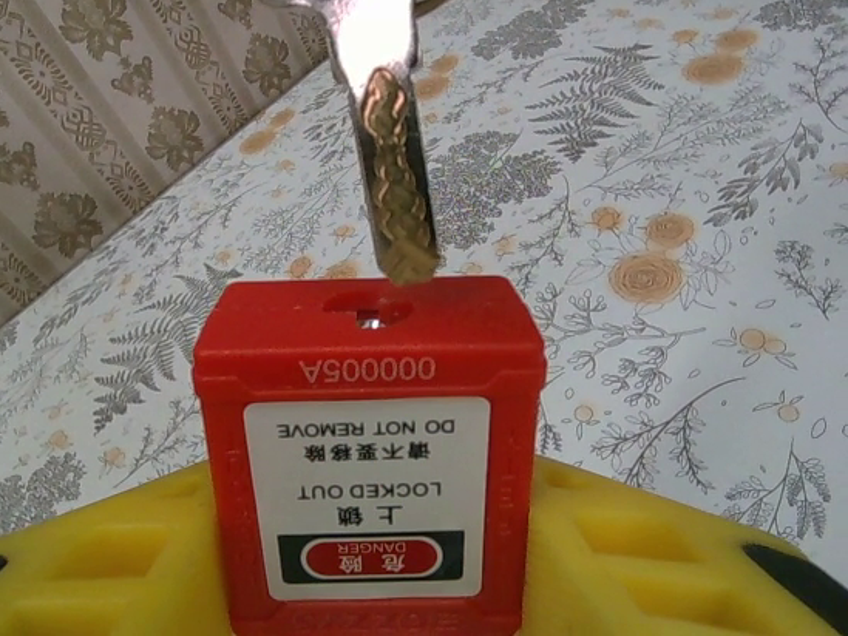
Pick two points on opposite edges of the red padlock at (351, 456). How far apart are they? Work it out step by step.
Physical span ≈ 3.7 cm
Edge pixels: (210, 456), (532, 456)
Span in pixels = 532 - 210 = 322 px
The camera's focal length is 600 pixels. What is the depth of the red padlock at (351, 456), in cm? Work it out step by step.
Depth = focal length × physical span / span in pixels = 600 × 3.7 / 322 = 6.9 cm
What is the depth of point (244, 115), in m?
0.69
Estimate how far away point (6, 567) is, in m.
0.06
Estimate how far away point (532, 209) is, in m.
0.42
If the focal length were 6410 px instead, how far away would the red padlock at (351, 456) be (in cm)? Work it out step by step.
Depth = focal length × physical span / span in pixels = 6410 × 3.7 / 322 = 73.7 cm
